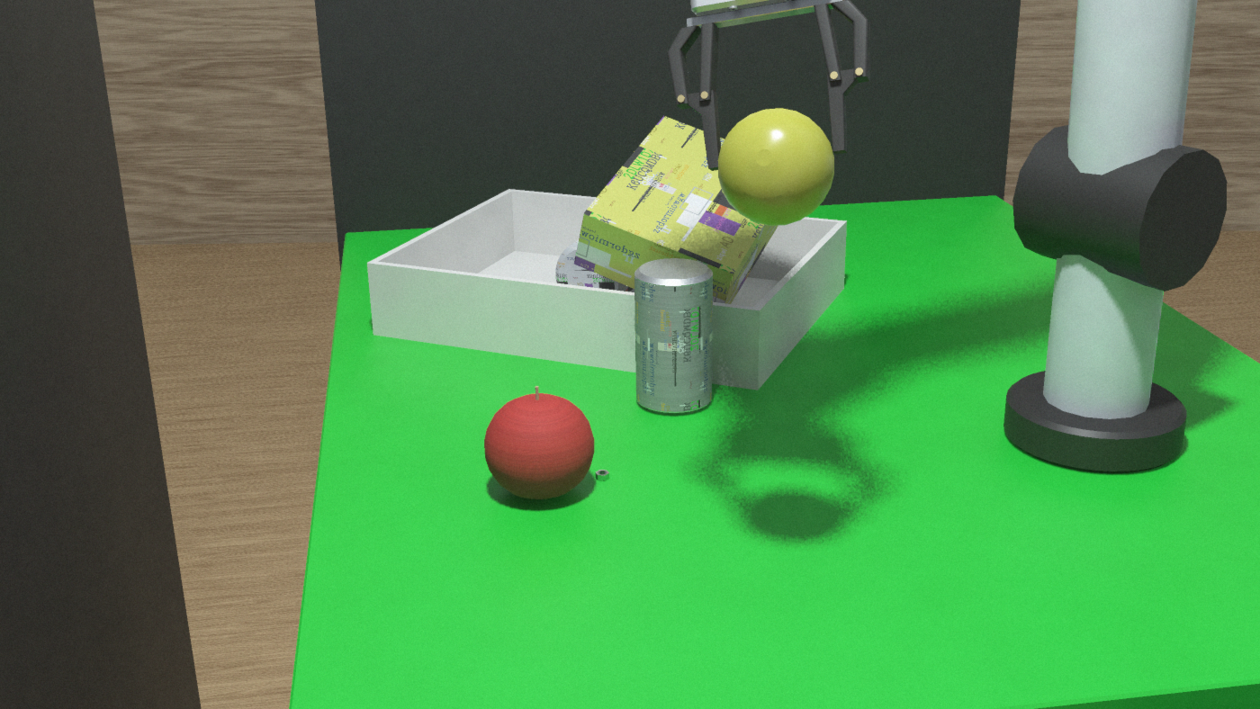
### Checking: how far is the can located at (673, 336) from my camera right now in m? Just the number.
1.16

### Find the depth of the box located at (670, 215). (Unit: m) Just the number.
1.28

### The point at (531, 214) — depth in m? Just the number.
1.60

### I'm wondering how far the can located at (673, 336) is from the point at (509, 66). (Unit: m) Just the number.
0.64

